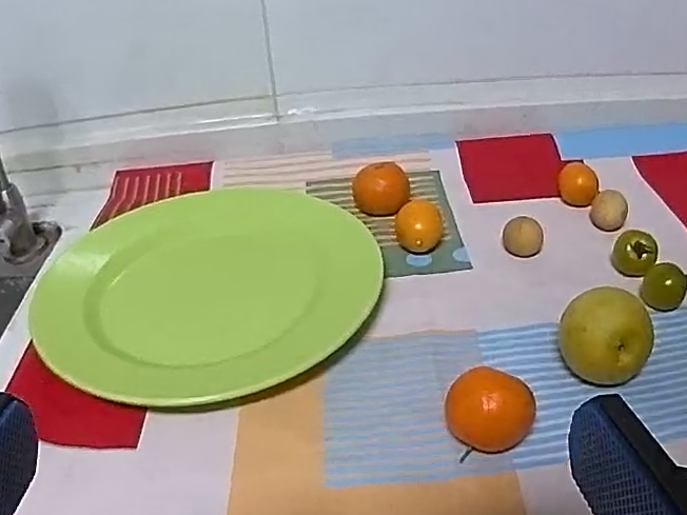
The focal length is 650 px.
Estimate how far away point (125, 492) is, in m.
0.27
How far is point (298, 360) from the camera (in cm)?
31.9
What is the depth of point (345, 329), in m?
0.34
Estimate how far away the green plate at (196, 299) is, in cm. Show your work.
Physical size ~ 21.4 cm
Opposite edges: (30, 330), (381, 265)
Size in the image = sqrt((381 - 30)**2 + (330 - 265)**2) = 357 px
Depth = focal length * physical size / size in the image = 650 * 21.4 / 357 = 39.0 cm
